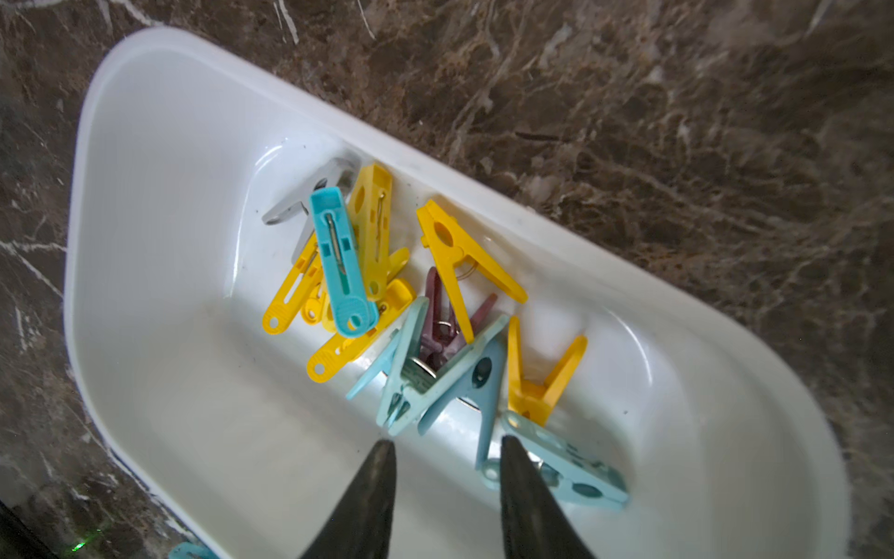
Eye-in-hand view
[request] Report fingertip-to-pins located at column 338, row 261 range. Roughly is fine. Answer in a sentence.
[reply] Measured from the fingertips, the pins located at column 338, row 261 are 7 cm away.
